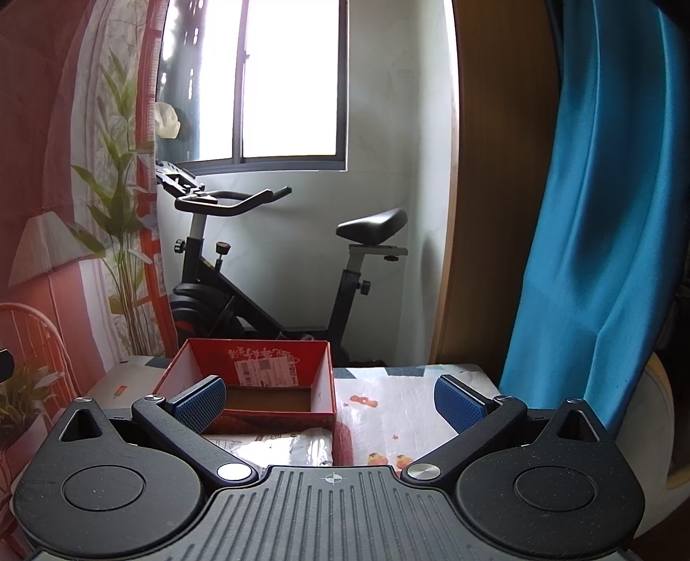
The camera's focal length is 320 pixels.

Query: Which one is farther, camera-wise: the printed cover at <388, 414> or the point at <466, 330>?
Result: The point at <466, 330>.
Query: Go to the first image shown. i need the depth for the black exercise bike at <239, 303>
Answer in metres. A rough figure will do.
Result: 1.15 m.
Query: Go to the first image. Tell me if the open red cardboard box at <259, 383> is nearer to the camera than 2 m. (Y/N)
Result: Y.
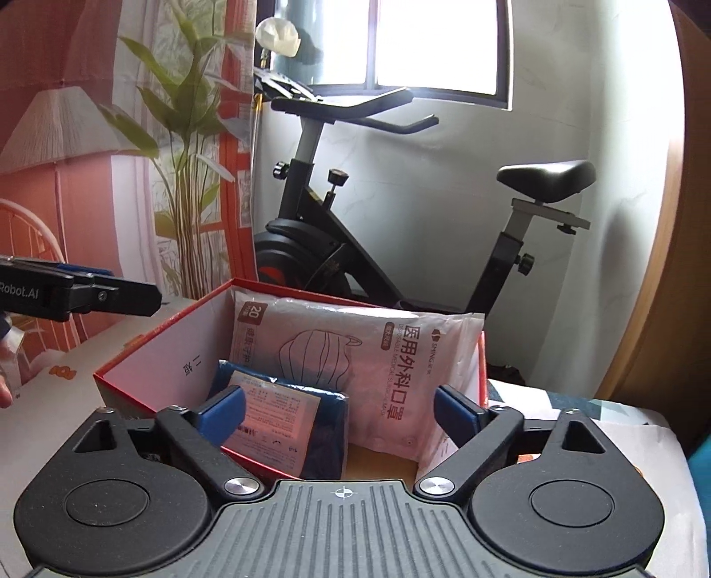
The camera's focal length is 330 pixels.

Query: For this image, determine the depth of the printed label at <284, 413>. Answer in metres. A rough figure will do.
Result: 0.29 m.
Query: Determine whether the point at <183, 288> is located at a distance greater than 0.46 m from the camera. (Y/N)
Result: Y.
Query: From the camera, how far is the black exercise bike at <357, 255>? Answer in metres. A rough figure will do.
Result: 0.88 m.
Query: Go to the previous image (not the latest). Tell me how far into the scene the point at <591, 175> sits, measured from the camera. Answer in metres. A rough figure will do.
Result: 0.33 m.
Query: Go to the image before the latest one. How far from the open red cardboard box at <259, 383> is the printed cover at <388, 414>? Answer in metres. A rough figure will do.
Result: 0.28 m.
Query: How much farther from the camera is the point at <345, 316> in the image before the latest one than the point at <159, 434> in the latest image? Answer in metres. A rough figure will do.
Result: 1.07 m.
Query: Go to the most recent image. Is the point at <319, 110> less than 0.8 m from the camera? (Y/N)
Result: Y.
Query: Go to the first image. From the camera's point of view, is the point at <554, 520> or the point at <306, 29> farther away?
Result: The point at <306, 29>.
